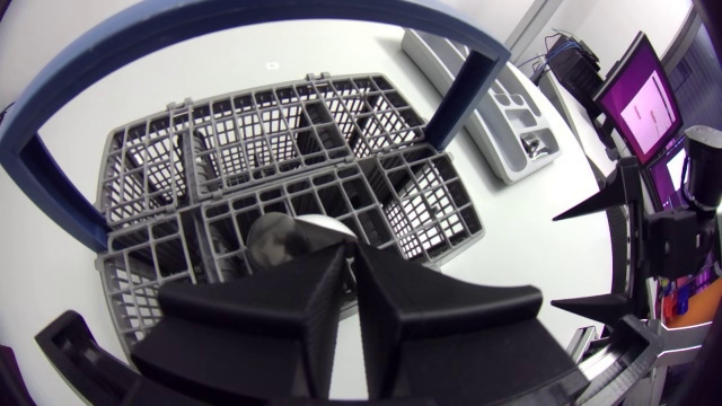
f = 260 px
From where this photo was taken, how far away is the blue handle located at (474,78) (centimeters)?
11.2
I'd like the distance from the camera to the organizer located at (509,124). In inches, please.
14.4
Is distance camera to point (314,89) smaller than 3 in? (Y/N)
N
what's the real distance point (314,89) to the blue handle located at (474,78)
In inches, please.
4.1
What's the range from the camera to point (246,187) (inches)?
4.8
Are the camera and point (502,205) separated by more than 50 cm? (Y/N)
N
